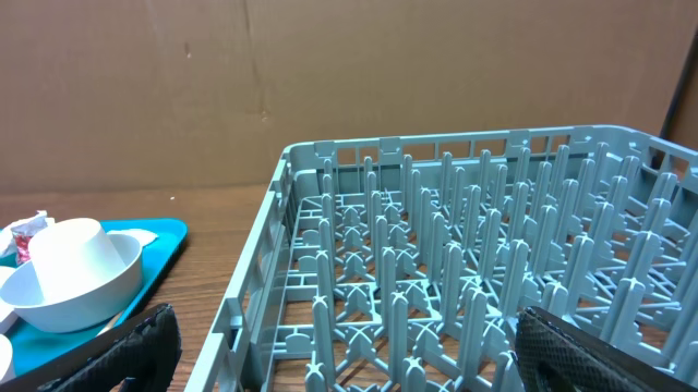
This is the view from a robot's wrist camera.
Question: How far forward, along the gripper's axis, is the teal tray seen at column 39, row 346 from the tips of the jaws, in inches?
Answer: 6.4

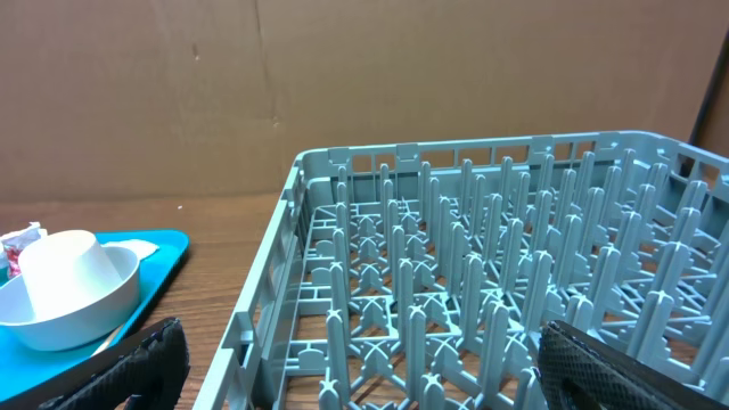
Question: How far forward, along the gripper's axis, is the cup seen at column 72, row 277 from the tips of the jaws, in inches?
Answer: 7.7

